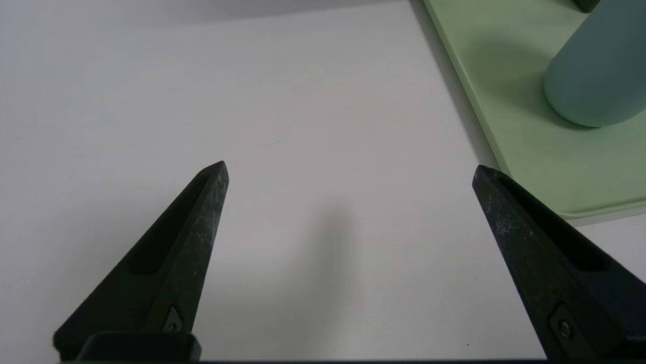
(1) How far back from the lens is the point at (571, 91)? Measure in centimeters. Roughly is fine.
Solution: Approximately 23 cm.
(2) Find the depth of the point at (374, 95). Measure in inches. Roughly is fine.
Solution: Approximately 10 in.
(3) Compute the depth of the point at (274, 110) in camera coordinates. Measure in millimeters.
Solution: Approximately 247 mm.
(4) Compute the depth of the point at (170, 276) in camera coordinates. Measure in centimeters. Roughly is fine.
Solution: Approximately 7 cm.
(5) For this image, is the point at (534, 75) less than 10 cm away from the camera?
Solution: No.
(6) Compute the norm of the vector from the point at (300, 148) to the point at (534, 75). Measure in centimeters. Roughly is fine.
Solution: Approximately 20 cm.
